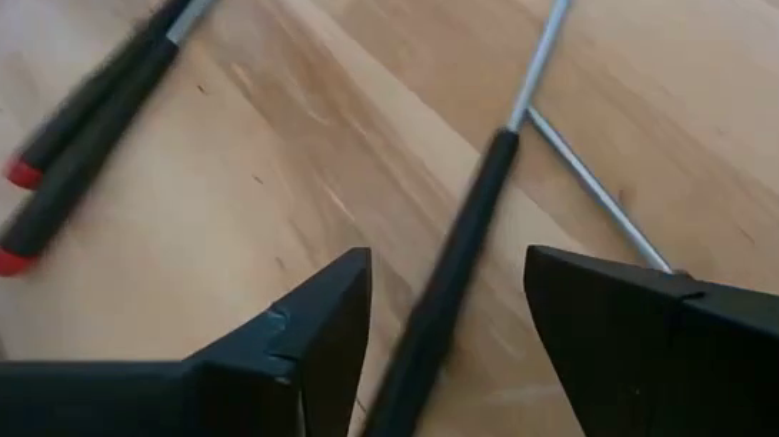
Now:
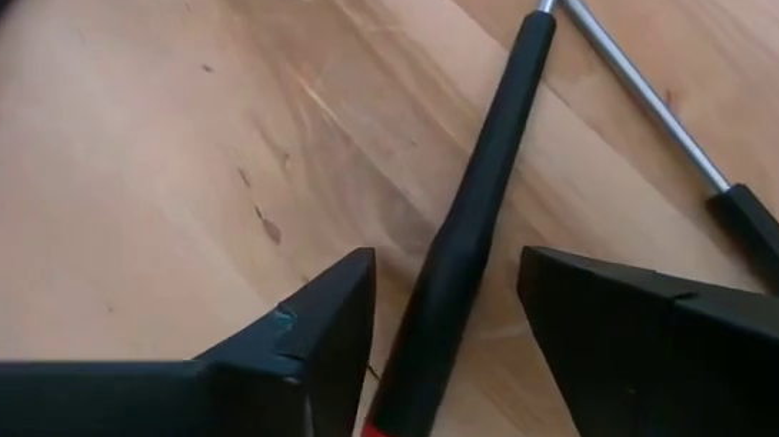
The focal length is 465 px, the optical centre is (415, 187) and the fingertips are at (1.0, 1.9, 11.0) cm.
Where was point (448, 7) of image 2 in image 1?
[441, 128]
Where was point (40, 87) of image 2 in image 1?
[140, 195]
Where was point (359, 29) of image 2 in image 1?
[371, 146]
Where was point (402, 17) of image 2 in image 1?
[405, 137]
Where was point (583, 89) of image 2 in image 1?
[548, 189]
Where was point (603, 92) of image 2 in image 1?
[566, 192]
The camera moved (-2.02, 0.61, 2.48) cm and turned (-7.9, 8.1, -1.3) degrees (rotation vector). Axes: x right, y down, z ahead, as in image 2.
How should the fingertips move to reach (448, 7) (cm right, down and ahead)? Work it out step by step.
Match in image 1: (441, 128)
Lens distortion: small
With the camera's turn undone = (441, 128) rotated by (7.9, -8.1, 1.3) degrees = (377, 61)
Disparity in x = 377 - 448 = -71 px
Pixels from centre = 377 - 415 = -38 px
Depth = (focal length · move right - pixels from centre · move ahead) / disparity = (465 · (-2.02) - (-38) · 2.48) / (-71) = (-939.3 - (-94.24)) / (-71) = -845.06 / (-71) = 11.9 cm
Right of the camera = (x - centre x) · depth / focal length = (448 - 415) · 11.9 / 465 = 0.8 cm
Down from the camera = (y - centre y) · depth / focal length = (7 - 187) · 11.9 / 465 = -4.6 cm
Offset = (right, down, depth) - fingertips = (0.8, -4.6, 11.9) - (1.0, 1.9, 11.0) = (-0.2, -6.5, 0.9) cm
If I closed now, would that point be between the fingertips? no
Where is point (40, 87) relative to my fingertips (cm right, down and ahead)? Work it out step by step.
Match in image 1: (140, 195)
Lens distortion: small
With the camera's turn undone = (140, 195) rotated by (7.9, -8.1, 1.3) degrees = (40, 120)
Disparity in y = 120 - 87 = 33 px
Pixels from centre = 120 - 187 = -67 px
Depth = (focal length · move down - pixels from centre · move ahead) / disparity = (465 · 0.61 - (-67) · 2.48) / 33 = (283.65 - (-166.16)) / 33 = 449.81 / 33 = 13.6 cm
Right of the camera ≈ -11.1 cm
Down from the camera ≈ -3.0 cm
Offset = (right, down, depth) - fingertips = (-11.1, -3.0, 13.6) - (1.0, 1.9, 11.0) = (-12.1, -4.9, 2.6) cm
If I closed now, would that point be between the fingertips? no
